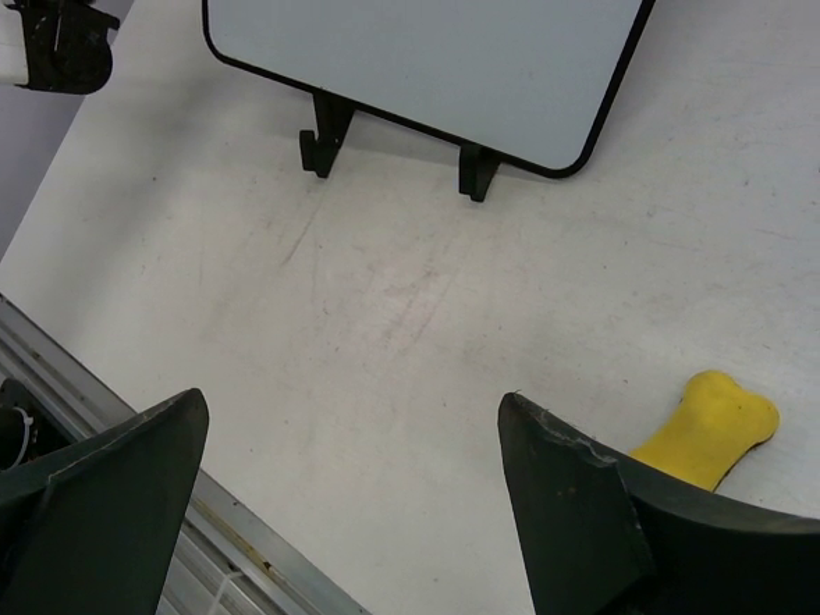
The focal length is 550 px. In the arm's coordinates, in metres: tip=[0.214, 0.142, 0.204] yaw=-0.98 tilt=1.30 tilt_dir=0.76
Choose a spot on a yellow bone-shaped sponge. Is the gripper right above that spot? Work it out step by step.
Yellow bone-shaped sponge: pixel (719, 420)
Where the gripper would land: (535, 478)
Offset right in the picture ≈ 0.092 m
Offset up in the picture ≈ 0.019 m
Picture right, in the arm's axes = (cos(yaw), sin(yaw)) = (cos(-0.98), sin(-0.98)) = (0.557, -0.830)
Picture up, in the arm's axes = (-sin(yaw), cos(yaw)) = (0.830, 0.557)
Move = offset right * picture right + offset up * picture up = 0.092 * (0.557, -0.830) + 0.019 * (0.830, 0.557) = (0.067, -0.066) m
Target = tip + move = (0.214, 0.142) + (0.067, -0.066) = (0.281, 0.076) m
Distance to move = sqrt(0.067^2 + (-0.066)^2) = 0.094 m
Lined up (within 0.02 m)? 0.094 >= 0.02, so no
